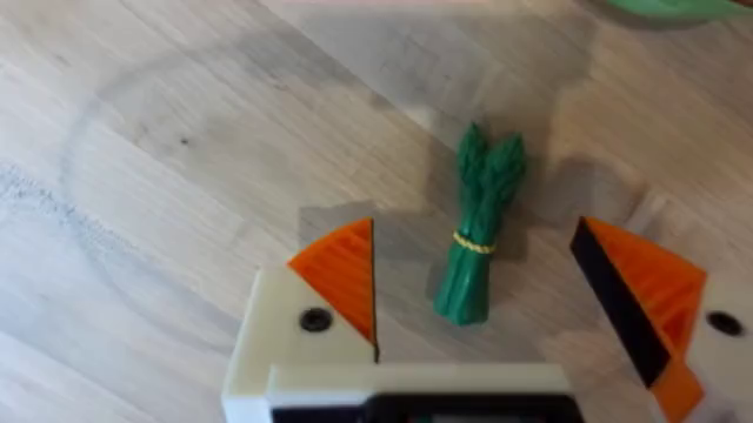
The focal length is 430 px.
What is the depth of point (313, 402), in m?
0.094
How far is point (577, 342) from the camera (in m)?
0.241
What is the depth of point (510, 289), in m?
0.234
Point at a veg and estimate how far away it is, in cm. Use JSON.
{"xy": [477, 229], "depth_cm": 20.2}
